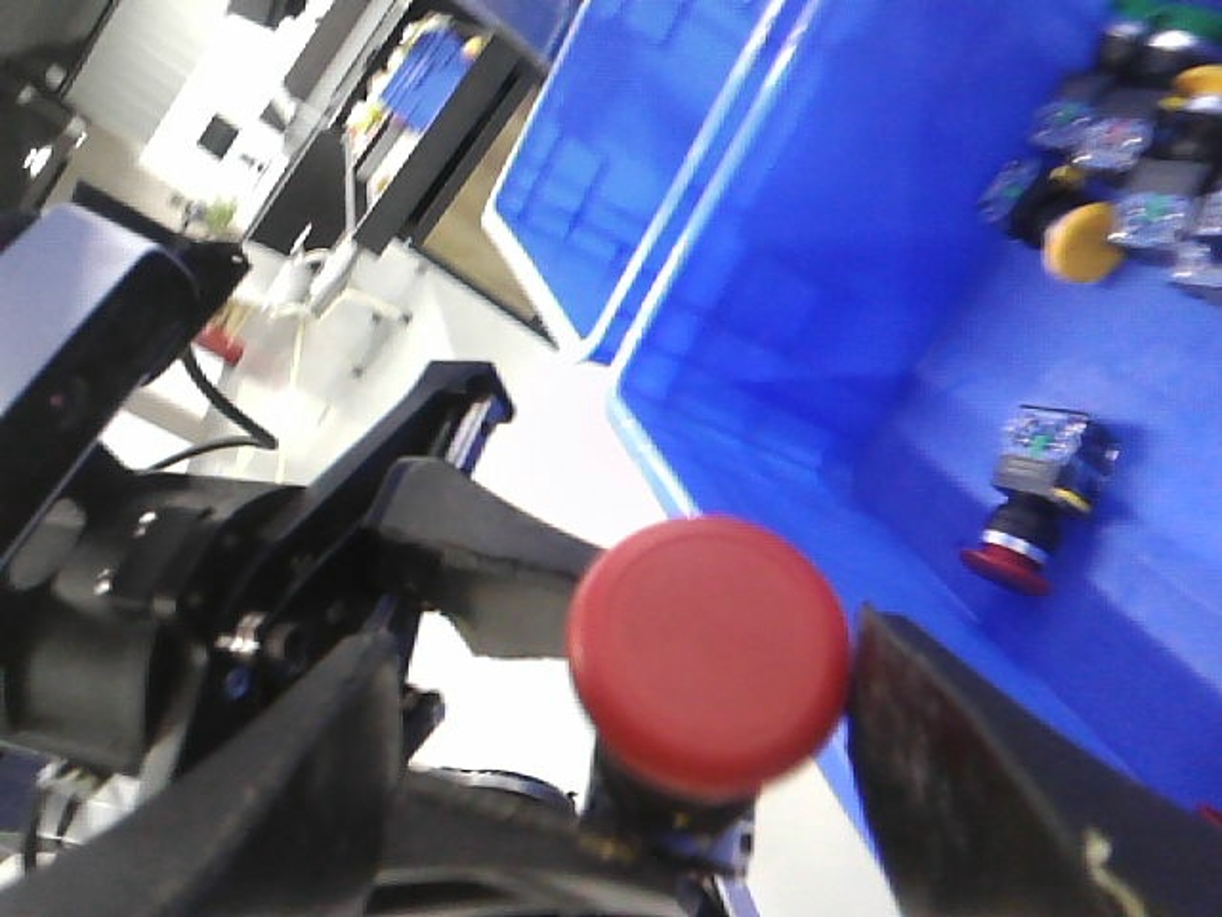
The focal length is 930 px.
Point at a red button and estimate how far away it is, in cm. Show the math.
Location: (707, 631)
Edge pixels: (632, 535), (783, 770)
Size in pixels = sqrt((783 - 632)**2 + (770 - 535)**2) = 279 px
True size ~ 3.4 cm
Depth = focal length * true size / size in pixels = 930 * 3.4 / 279 = 11.3 cm
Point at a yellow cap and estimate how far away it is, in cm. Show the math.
Location: (1079, 256)
Edge pixels: (1071, 210), (1089, 281)
Size in pixels = sqrt((1089 - 1071)**2 + (281 - 210)**2) = 73 px
True size ~ 3.5 cm
Depth = focal length * true size / size in pixels = 930 * 3.5 / 73 = 44.6 cm
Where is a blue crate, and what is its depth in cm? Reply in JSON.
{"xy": [837, 339], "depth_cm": 51.3}
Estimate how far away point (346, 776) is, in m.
0.095
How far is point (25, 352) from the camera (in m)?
0.150
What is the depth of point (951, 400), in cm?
50.3
